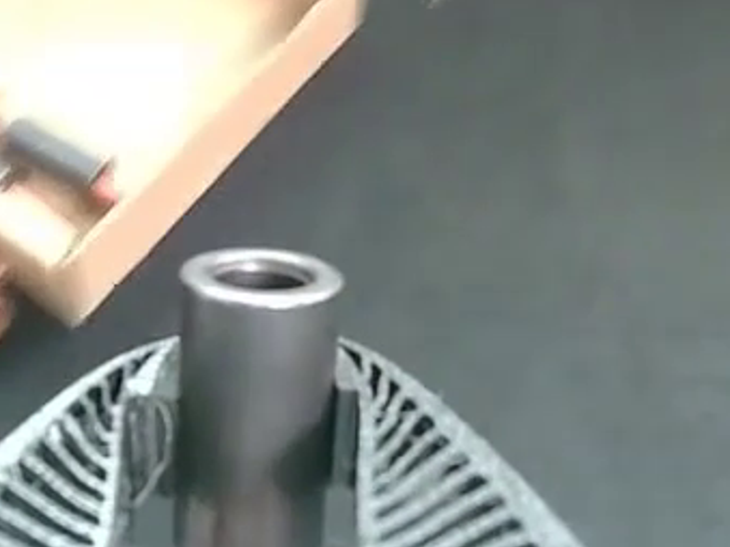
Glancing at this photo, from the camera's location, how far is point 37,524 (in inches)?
3.73

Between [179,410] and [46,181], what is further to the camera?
[46,181]

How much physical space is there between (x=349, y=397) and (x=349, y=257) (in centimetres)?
20.0

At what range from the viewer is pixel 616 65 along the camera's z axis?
15.01 inches

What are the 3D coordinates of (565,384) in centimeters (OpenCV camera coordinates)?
(6.1, 3.4, 31.1)

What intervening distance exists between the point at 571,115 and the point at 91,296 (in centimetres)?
18.7

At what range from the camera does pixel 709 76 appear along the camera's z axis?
15.12 inches

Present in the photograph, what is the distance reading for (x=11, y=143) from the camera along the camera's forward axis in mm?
310

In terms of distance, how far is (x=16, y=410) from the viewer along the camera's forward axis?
0.286 m

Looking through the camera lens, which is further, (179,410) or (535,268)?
(535,268)

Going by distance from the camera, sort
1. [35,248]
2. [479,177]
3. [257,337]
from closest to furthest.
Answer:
1. [257,337]
2. [35,248]
3. [479,177]

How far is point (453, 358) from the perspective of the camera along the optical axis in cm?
31.1

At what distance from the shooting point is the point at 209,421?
0.121 m

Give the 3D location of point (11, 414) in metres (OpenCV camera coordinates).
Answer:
(-0.104, 0.042, 0.285)

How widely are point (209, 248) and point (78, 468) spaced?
217 millimetres

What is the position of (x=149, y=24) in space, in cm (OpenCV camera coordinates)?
(-8.2, -9.5, 36.3)

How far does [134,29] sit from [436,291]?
15.3 cm

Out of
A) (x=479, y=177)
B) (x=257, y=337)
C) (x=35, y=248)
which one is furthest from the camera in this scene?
(x=479, y=177)

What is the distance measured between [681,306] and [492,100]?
0.099 meters

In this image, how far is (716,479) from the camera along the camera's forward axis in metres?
0.302

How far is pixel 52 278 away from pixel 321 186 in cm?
10.1

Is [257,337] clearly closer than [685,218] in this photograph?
Yes

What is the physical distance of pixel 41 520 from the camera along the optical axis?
9.7cm
